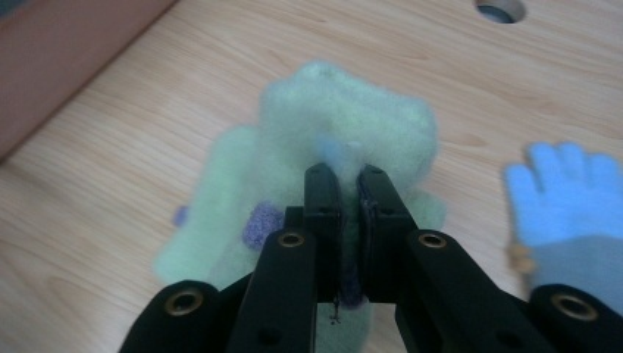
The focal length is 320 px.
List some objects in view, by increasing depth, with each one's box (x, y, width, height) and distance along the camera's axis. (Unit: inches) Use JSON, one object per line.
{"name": "blue glove", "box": [505, 143, 118, 172], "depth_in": 8.3}
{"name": "brown wooden box", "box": [0, 0, 175, 160], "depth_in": 8.5}

